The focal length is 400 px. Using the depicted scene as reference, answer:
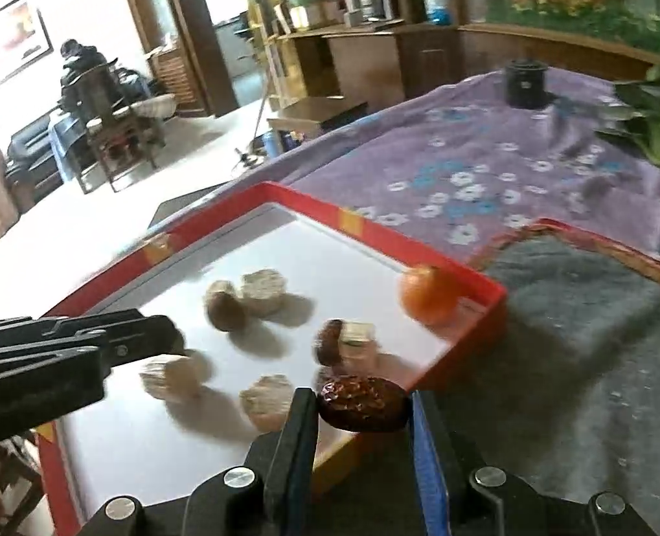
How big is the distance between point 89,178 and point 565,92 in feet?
12.095

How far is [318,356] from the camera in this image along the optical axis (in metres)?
0.209

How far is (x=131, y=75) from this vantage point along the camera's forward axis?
283.9 centimetres

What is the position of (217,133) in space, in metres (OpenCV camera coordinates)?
(-0.951, -1.146, 3.153)

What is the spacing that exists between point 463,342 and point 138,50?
16.757ft

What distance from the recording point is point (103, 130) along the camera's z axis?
2565 millimetres

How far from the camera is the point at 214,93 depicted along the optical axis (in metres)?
3.491

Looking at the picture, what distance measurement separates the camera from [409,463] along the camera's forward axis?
166 mm

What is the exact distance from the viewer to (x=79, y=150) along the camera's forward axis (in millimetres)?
2934

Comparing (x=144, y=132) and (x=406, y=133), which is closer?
(x=406, y=133)

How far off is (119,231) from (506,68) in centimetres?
231.8

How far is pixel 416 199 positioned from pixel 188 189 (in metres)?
2.313

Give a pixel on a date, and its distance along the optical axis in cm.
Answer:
(361, 402), 11.1 cm

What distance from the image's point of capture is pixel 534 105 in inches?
18.22

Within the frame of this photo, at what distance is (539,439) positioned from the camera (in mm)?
158

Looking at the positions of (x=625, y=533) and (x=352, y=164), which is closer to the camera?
(x=625, y=533)

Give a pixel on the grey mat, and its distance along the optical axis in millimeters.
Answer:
(612,359), 177 millimeters

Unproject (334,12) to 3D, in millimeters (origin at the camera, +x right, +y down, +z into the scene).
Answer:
(1, -1314, 1746)

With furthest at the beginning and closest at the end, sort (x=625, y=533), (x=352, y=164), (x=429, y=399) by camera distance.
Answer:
(x=352, y=164), (x=429, y=399), (x=625, y=533)
